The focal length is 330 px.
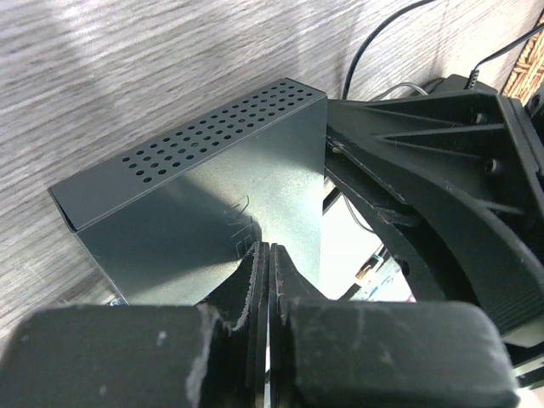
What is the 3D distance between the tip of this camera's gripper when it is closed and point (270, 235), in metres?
0.006

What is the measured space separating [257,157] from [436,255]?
0.249ft

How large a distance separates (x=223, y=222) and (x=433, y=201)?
7.4 centimetres

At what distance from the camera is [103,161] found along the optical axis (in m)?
0.106

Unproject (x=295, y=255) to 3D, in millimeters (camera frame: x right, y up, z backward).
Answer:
(12, -26, -178)

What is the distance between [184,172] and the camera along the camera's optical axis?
0.101m

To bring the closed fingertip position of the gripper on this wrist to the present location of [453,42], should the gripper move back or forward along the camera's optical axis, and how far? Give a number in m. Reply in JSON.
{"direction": "forward", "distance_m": 0.096}

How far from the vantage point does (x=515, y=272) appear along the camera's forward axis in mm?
88

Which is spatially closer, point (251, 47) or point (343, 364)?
point (343, 364)

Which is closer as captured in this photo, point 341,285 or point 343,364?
point 343,364

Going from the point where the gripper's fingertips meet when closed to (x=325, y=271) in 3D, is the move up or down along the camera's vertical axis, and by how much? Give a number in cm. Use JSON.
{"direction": "down", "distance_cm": 4.5}

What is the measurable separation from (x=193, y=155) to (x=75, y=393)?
8.4 cm

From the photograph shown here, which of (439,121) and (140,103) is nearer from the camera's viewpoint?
(140,103)

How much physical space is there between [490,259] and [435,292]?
1.19 inches

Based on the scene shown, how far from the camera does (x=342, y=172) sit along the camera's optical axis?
5.90 inches

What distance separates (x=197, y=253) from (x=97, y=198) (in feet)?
0.133

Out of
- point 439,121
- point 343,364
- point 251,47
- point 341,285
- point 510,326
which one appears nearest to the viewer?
point 343,364

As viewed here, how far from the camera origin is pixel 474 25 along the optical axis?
0.255 meters

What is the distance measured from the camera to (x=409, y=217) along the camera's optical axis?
0.434 ft

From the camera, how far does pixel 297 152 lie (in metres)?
0.133

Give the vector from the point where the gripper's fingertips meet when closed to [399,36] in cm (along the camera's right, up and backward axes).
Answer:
(7.6, 11.5, -4.0)

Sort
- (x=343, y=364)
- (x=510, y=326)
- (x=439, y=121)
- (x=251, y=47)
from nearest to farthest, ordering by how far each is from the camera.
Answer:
(x=343, y=364)
(x=510, y=326)
(x=251, y=47)
(x=439, y=121)

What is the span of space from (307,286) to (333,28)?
11.7 cm

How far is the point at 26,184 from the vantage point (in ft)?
0.309

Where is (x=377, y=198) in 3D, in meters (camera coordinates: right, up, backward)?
(0.044, 0.003, -0.140)

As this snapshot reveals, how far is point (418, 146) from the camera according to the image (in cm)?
13.6

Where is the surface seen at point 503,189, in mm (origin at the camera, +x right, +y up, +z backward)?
(81, 6, -116)
